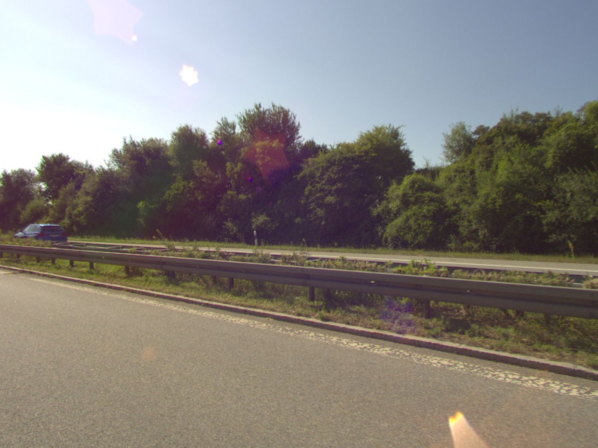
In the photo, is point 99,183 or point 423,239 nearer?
point 423,239

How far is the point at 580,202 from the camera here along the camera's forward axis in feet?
58.0

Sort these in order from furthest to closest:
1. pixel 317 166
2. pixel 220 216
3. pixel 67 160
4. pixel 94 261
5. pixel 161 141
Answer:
pixel 67 160, pixel 161 141, pixel 220 216, pixel 317 166, pixel 94 261

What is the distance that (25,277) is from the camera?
37.4 feet

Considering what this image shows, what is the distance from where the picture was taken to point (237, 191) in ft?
110

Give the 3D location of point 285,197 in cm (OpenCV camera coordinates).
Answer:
(-99, -180, 3000)

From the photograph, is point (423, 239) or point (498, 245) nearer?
point (498, 245)

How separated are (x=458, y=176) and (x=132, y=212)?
105ft

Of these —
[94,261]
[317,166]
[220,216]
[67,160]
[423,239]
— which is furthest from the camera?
[67,160]

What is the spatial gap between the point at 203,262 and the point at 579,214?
15.6 metres

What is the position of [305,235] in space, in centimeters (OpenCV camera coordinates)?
(40, 69, 2837)

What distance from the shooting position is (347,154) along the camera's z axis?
28584 millimetres

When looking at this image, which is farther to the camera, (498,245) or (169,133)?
(169,133)

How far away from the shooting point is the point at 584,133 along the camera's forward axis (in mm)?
18945

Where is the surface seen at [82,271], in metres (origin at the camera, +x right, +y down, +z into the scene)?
(-6.02, 1.28, 11.77)

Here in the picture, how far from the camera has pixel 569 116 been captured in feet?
72.5

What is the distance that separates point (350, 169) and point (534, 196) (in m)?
11.7

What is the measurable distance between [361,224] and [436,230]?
468 cm

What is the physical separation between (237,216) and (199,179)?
6842 mm

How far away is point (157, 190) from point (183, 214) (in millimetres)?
5477

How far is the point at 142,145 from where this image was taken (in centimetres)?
4150

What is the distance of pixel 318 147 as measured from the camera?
3327 centimetres

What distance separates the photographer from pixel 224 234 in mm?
32621
